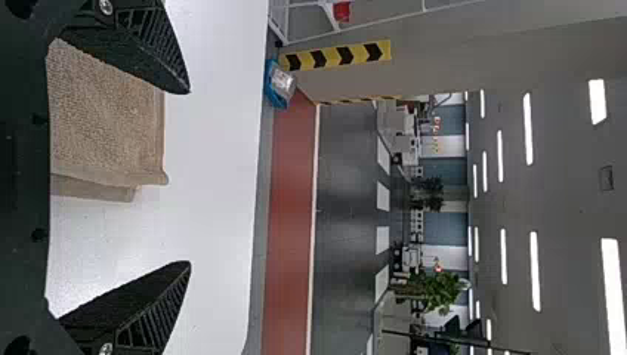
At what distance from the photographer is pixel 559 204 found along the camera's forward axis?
4304 mm

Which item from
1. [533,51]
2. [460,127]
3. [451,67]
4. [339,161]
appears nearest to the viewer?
[533,51]

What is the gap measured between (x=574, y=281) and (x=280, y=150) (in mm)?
3969

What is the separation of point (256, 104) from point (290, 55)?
6.476 ft

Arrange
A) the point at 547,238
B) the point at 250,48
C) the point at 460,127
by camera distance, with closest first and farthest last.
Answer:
the point at 250,48 → the point at 547,238 → the point at 460,127

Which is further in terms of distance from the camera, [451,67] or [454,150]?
[454,150]

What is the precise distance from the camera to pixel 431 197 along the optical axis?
12.477 metres

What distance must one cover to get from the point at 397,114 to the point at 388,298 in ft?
13.816

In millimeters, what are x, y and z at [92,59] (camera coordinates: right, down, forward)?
(-159, -82, 224)

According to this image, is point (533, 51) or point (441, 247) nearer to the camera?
point (533, 51)

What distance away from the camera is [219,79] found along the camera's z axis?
36.9 centimetres

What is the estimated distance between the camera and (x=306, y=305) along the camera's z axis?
294.5 cm

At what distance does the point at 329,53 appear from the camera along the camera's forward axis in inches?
85.88

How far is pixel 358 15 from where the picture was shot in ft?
6.990

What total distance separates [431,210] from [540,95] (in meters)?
7.995

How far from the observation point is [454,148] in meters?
11.431

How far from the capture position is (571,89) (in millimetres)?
3949

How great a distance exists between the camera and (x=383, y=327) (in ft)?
20.397

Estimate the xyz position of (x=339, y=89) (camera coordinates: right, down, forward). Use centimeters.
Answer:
(17.3, -71.4, 264.3)

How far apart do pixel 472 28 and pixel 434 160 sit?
434.62 inches

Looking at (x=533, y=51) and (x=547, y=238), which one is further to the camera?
(x=547, y=238)

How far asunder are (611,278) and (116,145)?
4.169 metres

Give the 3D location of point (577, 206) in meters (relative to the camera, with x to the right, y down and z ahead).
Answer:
(3.077, 0.358, 3.776)
